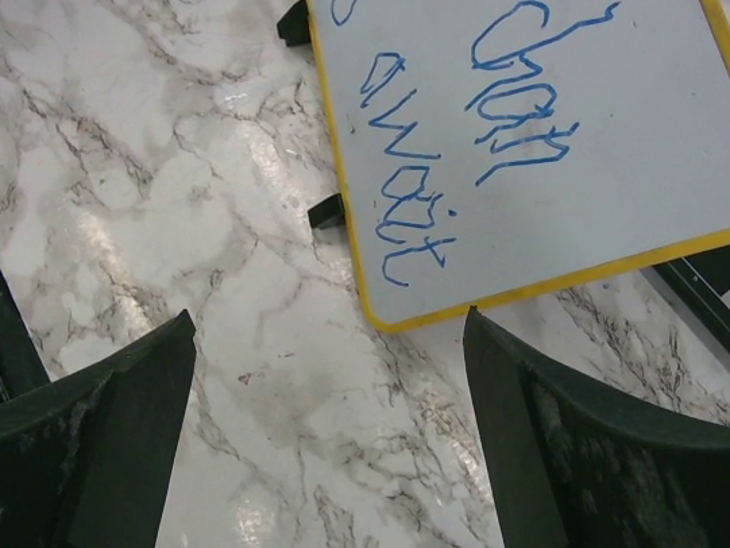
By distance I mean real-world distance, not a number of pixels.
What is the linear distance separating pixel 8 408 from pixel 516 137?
9.44 inches

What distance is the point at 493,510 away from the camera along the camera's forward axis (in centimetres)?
32.2

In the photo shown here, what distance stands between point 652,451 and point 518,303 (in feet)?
0.99

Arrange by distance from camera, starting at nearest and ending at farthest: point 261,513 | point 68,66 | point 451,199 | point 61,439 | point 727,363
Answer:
point 61,439
point 451,199
point 261,513
point 727,363
point 68,66

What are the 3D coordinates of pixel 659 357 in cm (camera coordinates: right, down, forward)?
(18.9, 5.3, 34.5)

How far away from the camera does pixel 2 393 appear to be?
1.095 feet

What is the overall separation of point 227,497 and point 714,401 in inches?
12.17

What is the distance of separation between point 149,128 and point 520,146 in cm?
26.1

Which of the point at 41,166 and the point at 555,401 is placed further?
the point at 41,166

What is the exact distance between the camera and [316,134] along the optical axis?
1.229 ft

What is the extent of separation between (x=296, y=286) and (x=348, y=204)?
0.07 metres

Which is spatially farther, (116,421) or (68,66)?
(68,66)

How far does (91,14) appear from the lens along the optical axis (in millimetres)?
394

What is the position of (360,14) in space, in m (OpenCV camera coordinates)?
(-0.003, -0.167, 0.334)

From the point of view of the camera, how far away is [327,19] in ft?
1.16

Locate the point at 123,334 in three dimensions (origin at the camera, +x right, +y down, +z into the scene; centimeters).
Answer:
(-15.7, 3.9, 34.1)

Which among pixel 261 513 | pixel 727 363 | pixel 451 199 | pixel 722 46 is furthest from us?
pixel 727 363

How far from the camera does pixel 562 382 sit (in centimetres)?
9.5

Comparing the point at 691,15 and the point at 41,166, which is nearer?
the point at 691,15

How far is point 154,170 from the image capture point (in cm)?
36.6

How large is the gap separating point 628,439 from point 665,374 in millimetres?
323

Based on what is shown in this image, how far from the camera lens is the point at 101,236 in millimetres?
355

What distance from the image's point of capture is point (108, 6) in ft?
1.30
